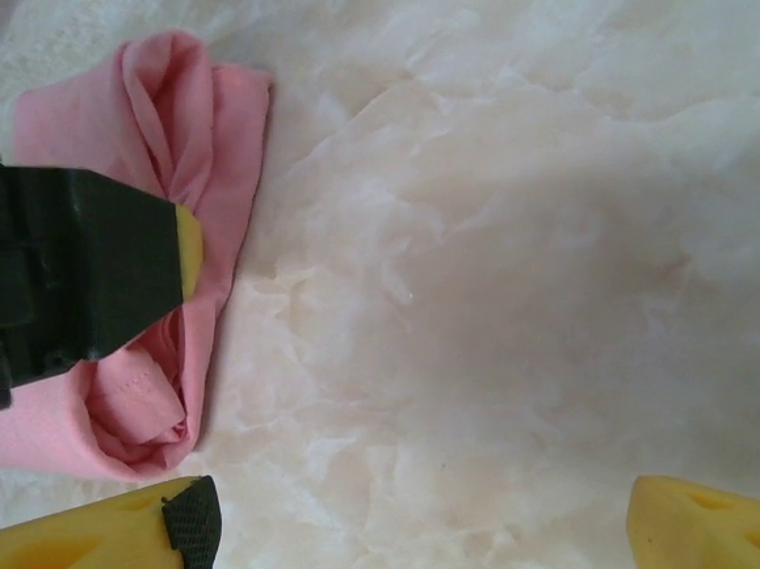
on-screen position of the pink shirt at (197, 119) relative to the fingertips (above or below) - above
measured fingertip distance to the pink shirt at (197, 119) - 211 mm
